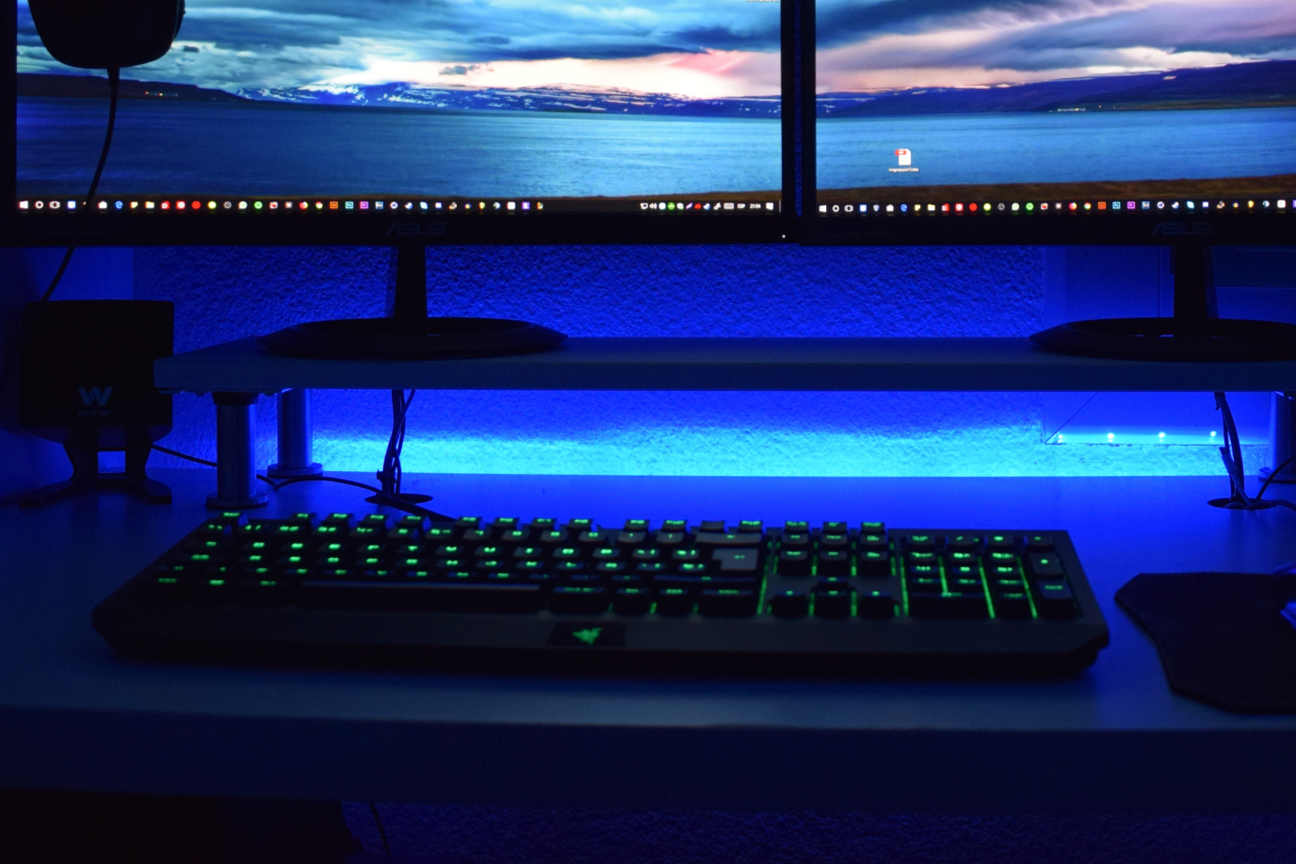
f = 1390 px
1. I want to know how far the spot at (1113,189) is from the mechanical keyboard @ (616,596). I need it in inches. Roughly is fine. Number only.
17
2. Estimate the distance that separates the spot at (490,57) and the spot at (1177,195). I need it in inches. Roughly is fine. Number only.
18
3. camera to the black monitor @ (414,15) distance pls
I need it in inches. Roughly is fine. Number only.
37
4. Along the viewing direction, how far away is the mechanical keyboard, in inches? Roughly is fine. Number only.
26
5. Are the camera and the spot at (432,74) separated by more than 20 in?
Yes.
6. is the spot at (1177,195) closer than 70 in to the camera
Yes.
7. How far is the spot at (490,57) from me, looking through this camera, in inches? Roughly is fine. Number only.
37
